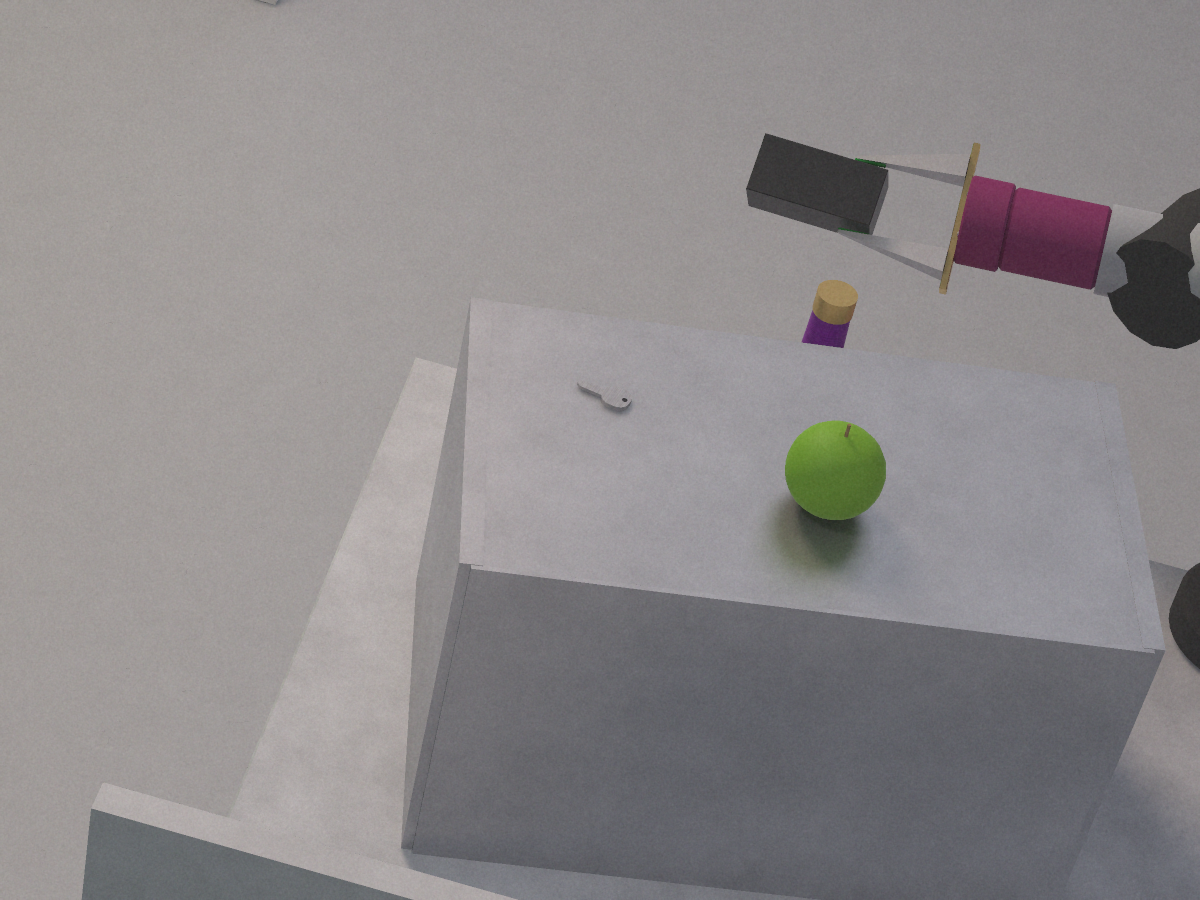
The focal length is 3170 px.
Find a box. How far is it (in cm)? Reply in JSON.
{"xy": [816, 186], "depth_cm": 255.2}
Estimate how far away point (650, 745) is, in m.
2.143
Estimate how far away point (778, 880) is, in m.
2.238
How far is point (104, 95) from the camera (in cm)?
413.3
